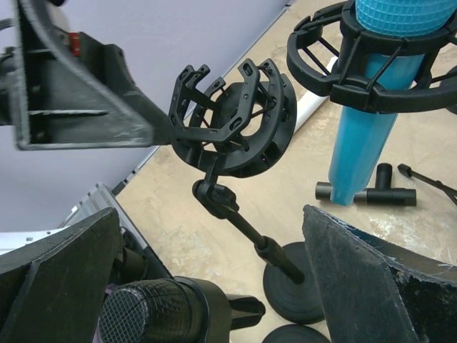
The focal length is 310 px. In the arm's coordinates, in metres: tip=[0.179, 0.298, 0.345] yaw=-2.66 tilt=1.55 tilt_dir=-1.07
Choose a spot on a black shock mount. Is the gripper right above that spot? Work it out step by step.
Black shock mount: pixel (417, 101)
Spot straight below the gripper: below the picture
Gap right in the picture ≈ 0.104 m
Gap up in the picture ≈ 0.033 m
Picture right, in the arm's axes = (cos(yaw), sin(yaw)) = (cos(-2.66), sin(-2.66)) = (-0.886, -0.463)
Picture up, in the arm's axes = (-sin(yaw), cos(yaw)) = (0.463, -0.886)
Move = gap right × picture right + gap up × picture up = 0.104 × (-0.886, -0.463) + 0.033 × (0.463, -0.886) = (-0.077, -0.077) m
Target = tip + move = (0.179, 0.298) + (-0.077, -0.077) = (0.102, 0.221) m
Length of the move = √((-0.077)² + (-0.077)²) = 0.109 m
Lined up (within 0.02 m)? 0.109 ≥ 0.02, so no
